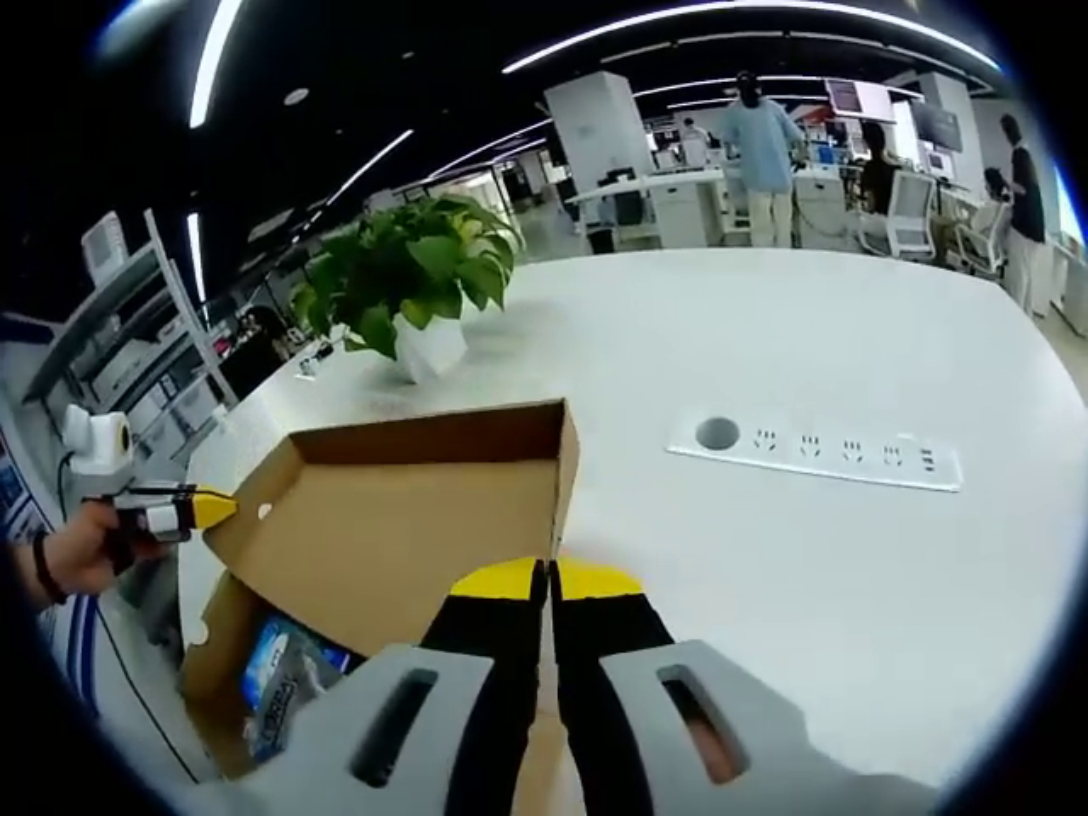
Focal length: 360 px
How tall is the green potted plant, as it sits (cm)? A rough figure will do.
26
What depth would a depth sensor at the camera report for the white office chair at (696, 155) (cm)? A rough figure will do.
339
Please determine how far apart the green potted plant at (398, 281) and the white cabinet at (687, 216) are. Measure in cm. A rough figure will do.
257
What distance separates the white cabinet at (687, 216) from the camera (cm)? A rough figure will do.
229
